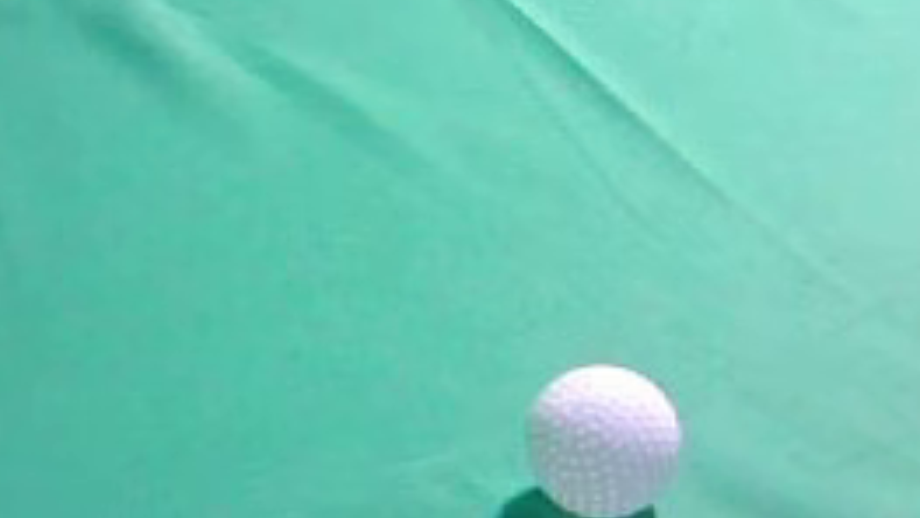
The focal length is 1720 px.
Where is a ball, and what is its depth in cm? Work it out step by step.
Location: (603, 425)
Endpoints: (529, 442), (680, 442)
Apparent size = 680 - 529 = 151 px
True size ≈ 3.8 cm
Depth = focal length × true size / apparent size = 1720 × 3.8 / 151 = 43.3 cm
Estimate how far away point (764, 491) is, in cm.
45.8
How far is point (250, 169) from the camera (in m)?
0.619
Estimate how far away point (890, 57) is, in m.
0.628
